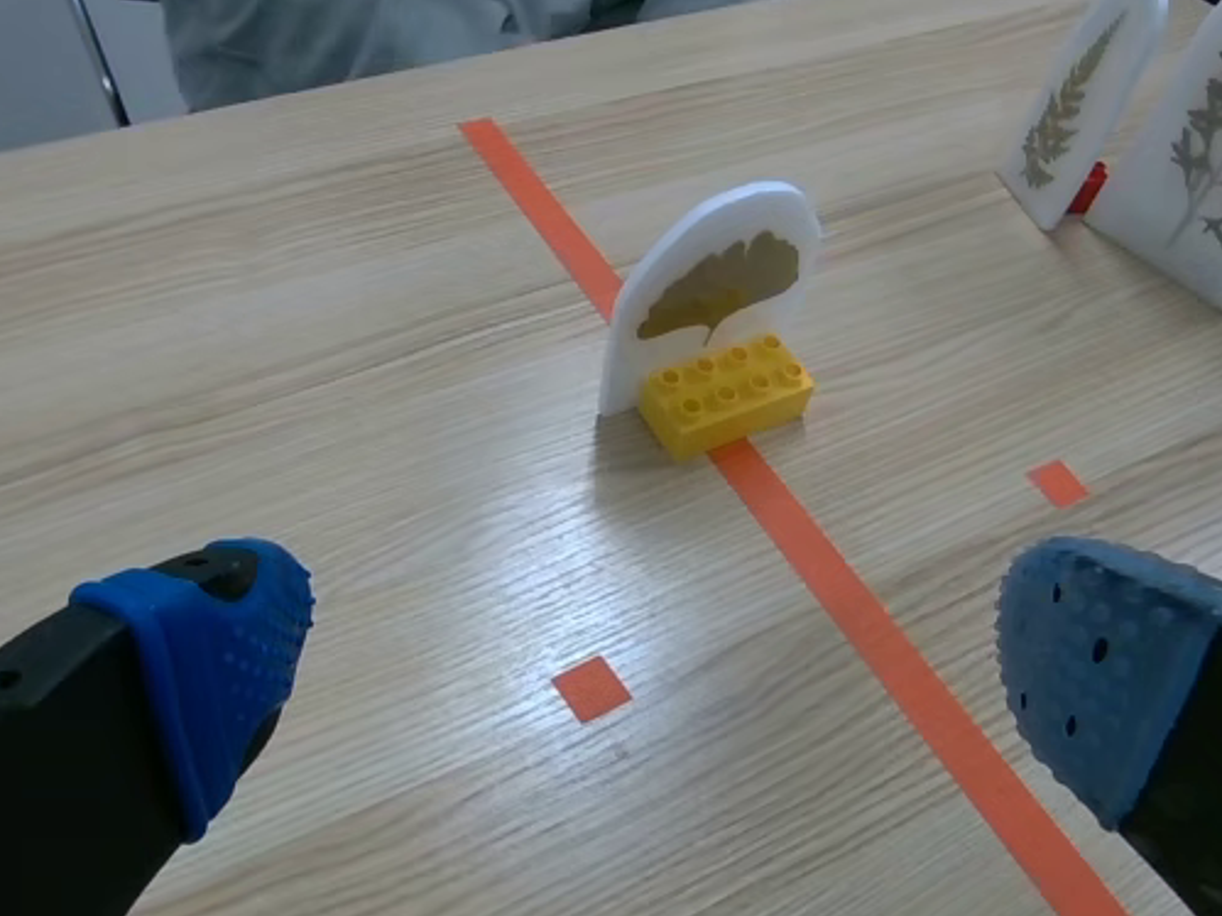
* **true width of the yellow brick:** 4 cm
